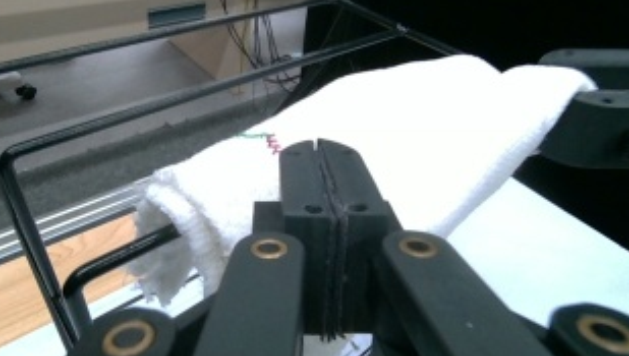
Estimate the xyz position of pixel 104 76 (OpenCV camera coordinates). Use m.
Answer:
(-0.861, -0.417, 1.716)

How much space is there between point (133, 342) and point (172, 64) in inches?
78.58

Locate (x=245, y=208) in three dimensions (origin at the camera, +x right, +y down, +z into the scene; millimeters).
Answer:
(-16, 7, 101)

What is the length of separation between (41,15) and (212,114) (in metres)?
0.690

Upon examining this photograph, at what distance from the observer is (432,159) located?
0.132 m

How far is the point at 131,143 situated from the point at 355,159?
1.515 m

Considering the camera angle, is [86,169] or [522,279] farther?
[86,169]

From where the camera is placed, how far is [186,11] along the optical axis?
55.72 inches

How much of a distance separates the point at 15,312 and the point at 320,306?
394mm

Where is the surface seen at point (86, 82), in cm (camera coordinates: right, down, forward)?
(-91.0, -38.1, 166.0)

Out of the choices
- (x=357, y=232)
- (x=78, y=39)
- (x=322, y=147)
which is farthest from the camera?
(x=78, y=39)

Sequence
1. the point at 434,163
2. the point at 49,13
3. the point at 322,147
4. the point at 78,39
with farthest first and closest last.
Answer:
1. the point at 78,39
2. the point at 49,13
3. the point at 434,163
4. the point at 322,147

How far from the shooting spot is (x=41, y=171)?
1.285 meters

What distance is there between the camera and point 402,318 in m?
0.065

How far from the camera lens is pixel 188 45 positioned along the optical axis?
1.922 m

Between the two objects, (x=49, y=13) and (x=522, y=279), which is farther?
(x=49, y=13)

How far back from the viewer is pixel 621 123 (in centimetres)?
13.6

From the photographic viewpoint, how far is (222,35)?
66.93 inches

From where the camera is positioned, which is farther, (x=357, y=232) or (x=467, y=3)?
(x=467, y=3)

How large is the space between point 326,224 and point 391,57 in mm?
1492

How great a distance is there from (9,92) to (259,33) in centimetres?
97.0

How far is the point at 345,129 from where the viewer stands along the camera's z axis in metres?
0.134

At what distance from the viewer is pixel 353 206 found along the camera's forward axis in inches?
3.19
